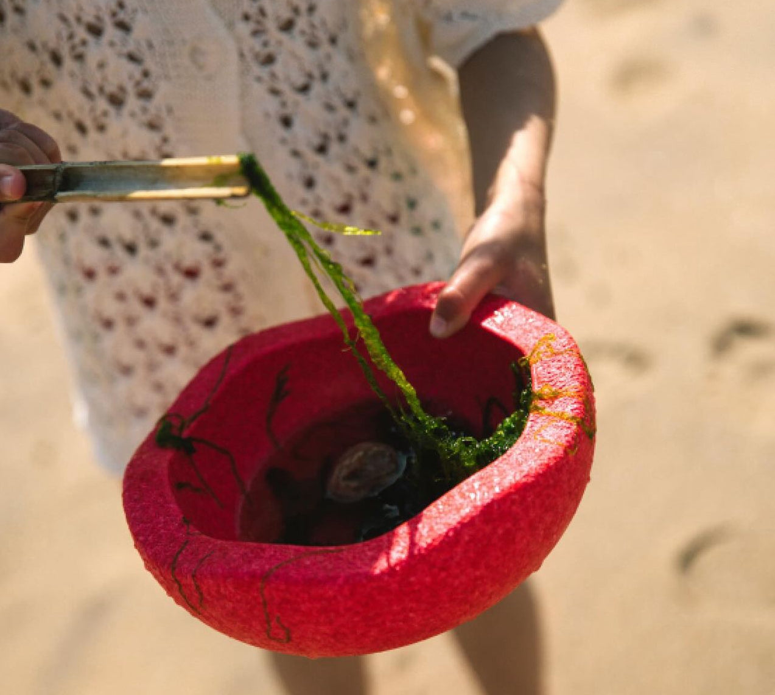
the red felt bowl length: 10.6 inches
the red felt bowl camera range: 29.2 inches
